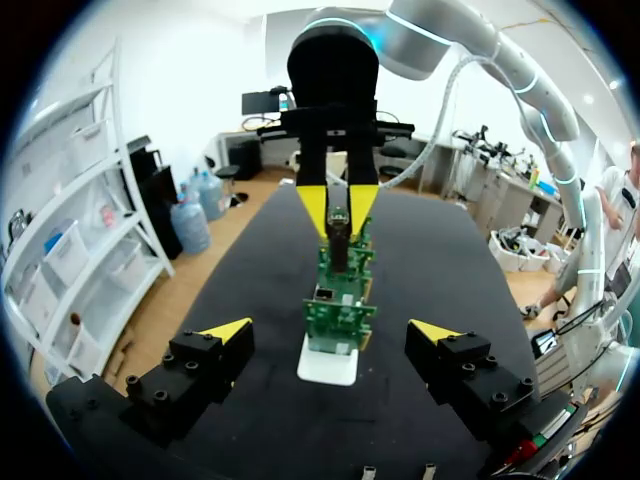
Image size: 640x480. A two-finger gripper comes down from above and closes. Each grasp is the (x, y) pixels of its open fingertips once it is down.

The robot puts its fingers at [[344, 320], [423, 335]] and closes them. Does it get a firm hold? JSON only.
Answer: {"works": false, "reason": "finger_hits_object"}

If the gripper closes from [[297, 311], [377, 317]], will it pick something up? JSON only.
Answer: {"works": true}

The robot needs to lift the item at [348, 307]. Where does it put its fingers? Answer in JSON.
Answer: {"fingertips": [[292, 315], [381, 320]]}

